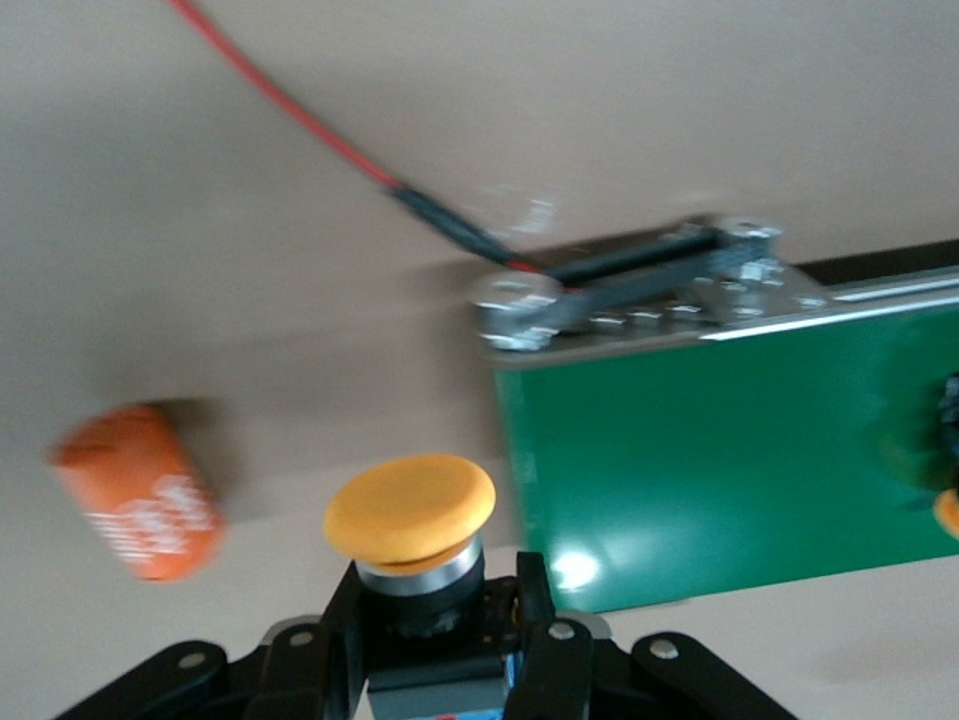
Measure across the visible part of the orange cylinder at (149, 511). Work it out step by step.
Real span ≈ 9.0 cm
Edges: (97, 416), (185, 576)
Span in the image = √((185 - 97)² + (576 - 416)²) = 183 px
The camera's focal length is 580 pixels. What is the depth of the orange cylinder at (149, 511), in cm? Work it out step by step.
Depth = focal length · real span / span in the image = 580 · 9.0 / 183 = 28.5 cm
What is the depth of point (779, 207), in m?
0.260
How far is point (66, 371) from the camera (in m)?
0.273
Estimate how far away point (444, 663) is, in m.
0.128
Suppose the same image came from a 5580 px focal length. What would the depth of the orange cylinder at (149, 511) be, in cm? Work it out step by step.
Depth = focal length · real span / span in the image = 5580 · 9.0 / 183 = 274.4 cm
